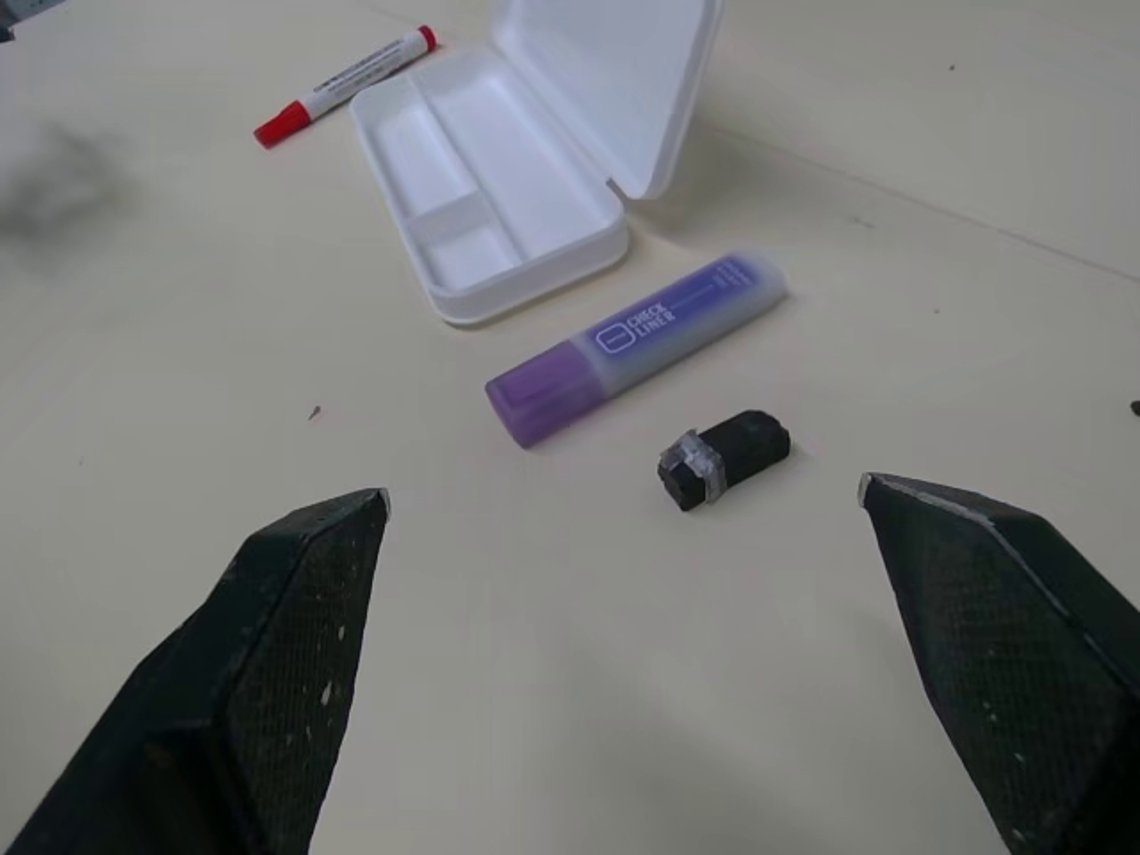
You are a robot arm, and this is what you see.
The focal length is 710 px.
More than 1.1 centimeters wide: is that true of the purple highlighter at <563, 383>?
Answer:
Yep.
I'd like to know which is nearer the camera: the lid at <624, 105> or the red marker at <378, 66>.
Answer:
The lid.
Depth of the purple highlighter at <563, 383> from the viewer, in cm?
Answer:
24.0 centimeters.
